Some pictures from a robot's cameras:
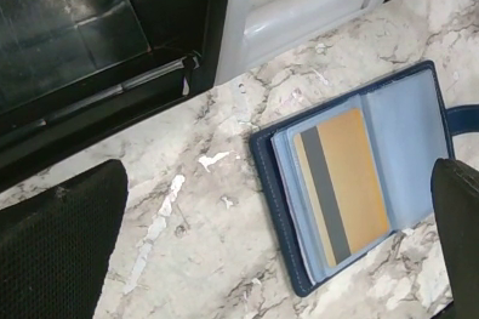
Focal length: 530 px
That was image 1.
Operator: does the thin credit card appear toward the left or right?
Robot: right
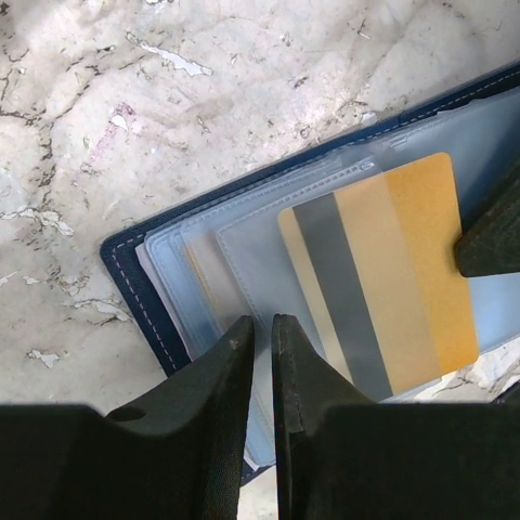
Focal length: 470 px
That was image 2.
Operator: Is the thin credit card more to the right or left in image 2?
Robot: right
